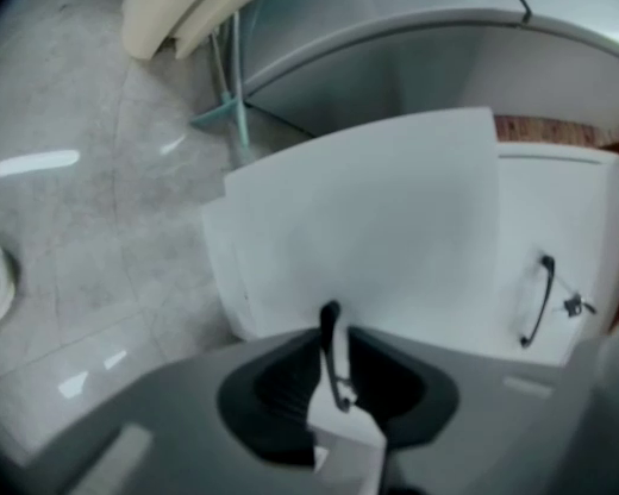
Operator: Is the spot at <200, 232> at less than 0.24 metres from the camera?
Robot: nope
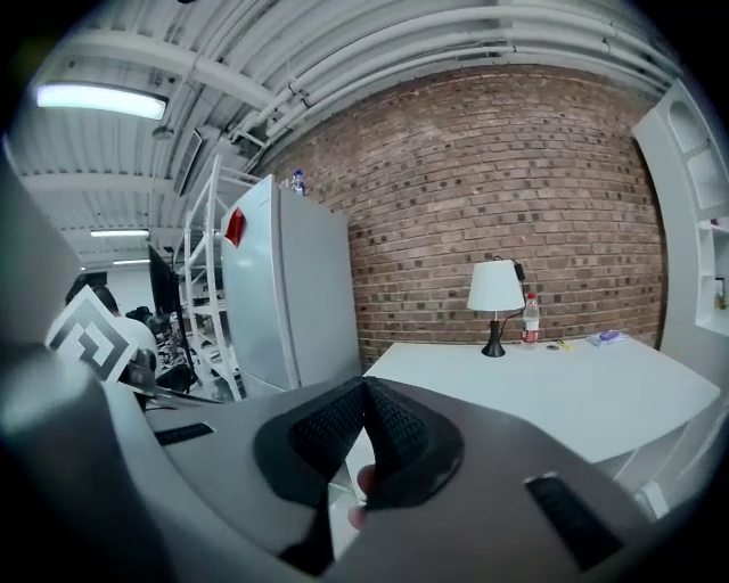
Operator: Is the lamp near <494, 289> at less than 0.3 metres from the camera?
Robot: nope
